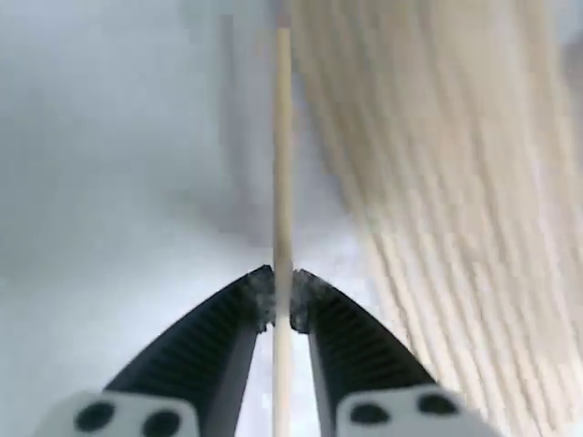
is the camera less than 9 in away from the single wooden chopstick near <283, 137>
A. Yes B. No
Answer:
A.
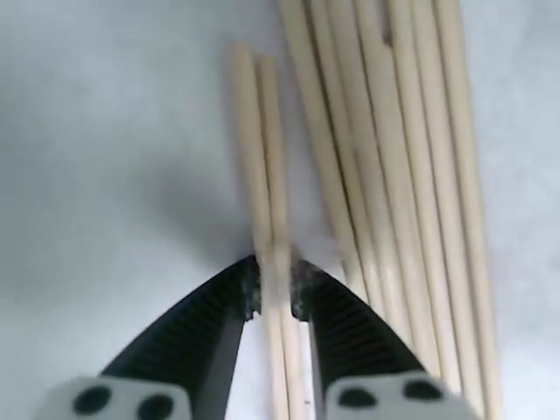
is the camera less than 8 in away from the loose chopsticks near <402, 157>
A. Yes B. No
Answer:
A.
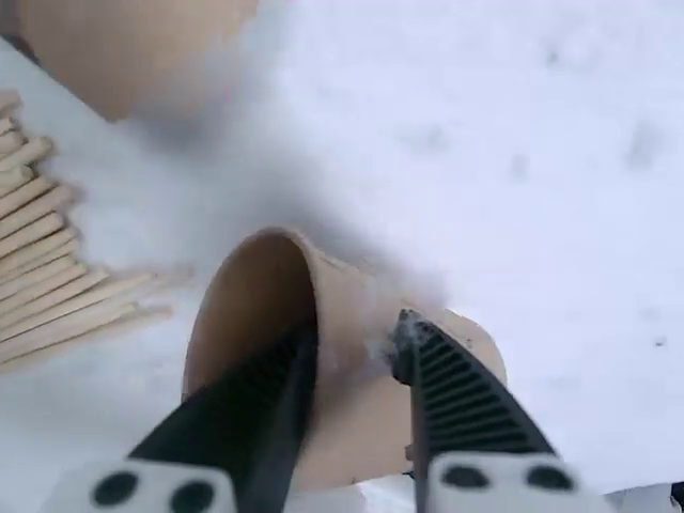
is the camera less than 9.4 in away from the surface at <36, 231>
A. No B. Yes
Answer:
B.
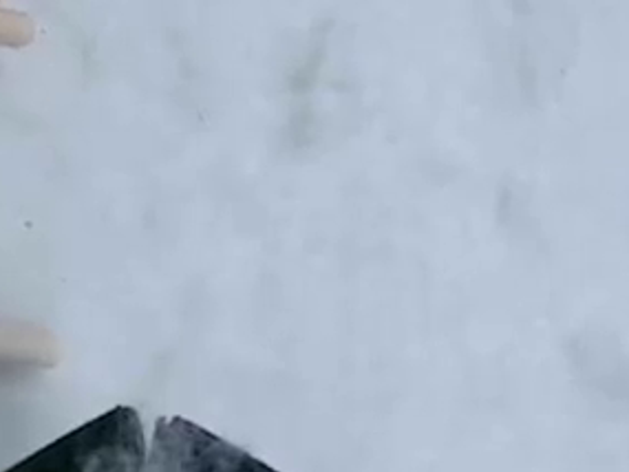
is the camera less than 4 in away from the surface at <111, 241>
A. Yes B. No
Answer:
B.
